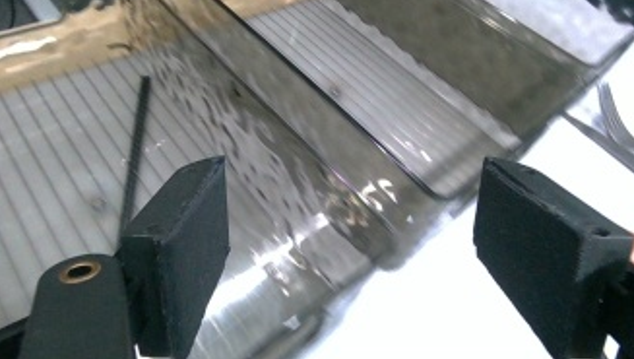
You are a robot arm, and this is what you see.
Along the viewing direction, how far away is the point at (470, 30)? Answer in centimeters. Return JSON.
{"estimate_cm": 30.1}
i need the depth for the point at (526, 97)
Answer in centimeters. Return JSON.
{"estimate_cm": 29.7}
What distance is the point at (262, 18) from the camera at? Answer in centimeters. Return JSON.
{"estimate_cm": 36.8}
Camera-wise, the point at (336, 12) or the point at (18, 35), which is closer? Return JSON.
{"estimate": "point at (18, 35)"}
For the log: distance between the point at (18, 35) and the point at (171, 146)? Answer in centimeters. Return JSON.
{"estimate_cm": 12.1}
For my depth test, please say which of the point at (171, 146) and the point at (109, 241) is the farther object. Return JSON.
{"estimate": "point at (171, 146)"}
